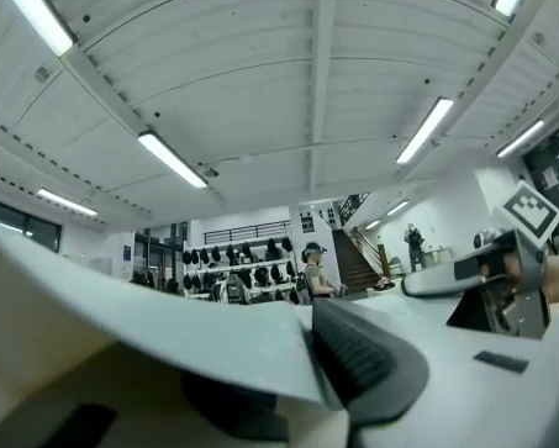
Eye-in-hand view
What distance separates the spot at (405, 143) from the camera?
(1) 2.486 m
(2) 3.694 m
(1) 2.486 m
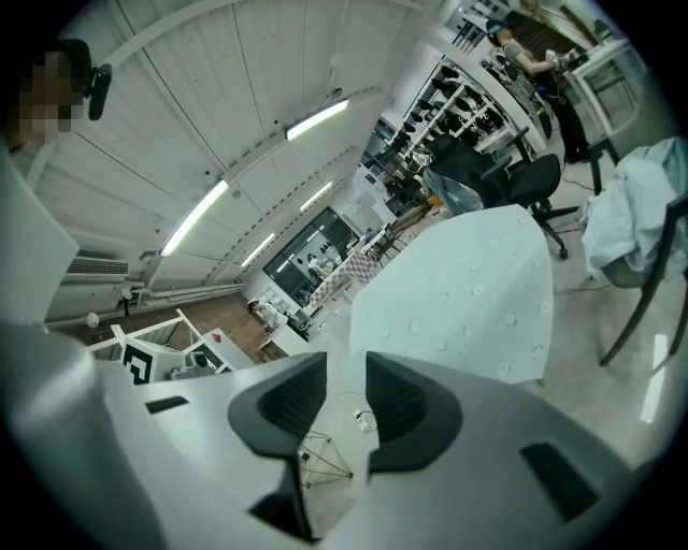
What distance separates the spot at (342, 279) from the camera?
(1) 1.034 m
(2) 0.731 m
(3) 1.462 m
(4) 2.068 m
(4) 2.068 m
